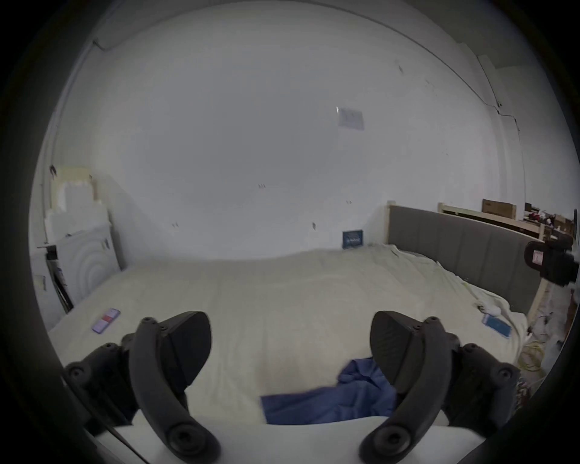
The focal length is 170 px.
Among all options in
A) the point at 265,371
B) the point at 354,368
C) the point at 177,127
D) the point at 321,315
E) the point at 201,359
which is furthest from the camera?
the point at 177,127

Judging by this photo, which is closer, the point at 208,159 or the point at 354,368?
the point at 354,368

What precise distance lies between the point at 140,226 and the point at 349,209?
5.229 ft

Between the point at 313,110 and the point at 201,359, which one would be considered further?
the point at 313,110

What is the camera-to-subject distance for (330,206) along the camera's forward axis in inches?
46.32

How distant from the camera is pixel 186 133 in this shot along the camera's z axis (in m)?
0.896

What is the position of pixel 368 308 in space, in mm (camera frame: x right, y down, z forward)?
(283, 275, 537)

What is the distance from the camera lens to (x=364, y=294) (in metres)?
0.628

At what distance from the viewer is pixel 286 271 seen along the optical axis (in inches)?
35.55

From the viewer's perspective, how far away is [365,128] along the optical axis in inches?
42.64

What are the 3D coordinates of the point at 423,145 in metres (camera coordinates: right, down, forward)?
(1.292, -0.846, 1.186)

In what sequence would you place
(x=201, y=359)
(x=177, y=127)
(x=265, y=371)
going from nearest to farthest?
1. (x=201, y=359)
2. (x=265, y=371)
3. (x=177, y=127)

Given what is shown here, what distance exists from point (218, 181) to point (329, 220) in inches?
31.72

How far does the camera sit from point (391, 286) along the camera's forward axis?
640 mm

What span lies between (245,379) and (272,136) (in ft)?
3.975

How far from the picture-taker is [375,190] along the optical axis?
120.6 cm

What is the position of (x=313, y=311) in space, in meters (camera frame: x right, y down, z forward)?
(0.081, 0.280, 0.564)

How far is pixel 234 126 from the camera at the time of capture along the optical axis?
94.7 cm

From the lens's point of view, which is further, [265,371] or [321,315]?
[321,315]

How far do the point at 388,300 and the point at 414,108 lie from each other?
177.8 cm

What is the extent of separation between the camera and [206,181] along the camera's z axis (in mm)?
1003

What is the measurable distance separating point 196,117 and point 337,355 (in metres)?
1.447

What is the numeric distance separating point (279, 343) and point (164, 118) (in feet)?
4.896
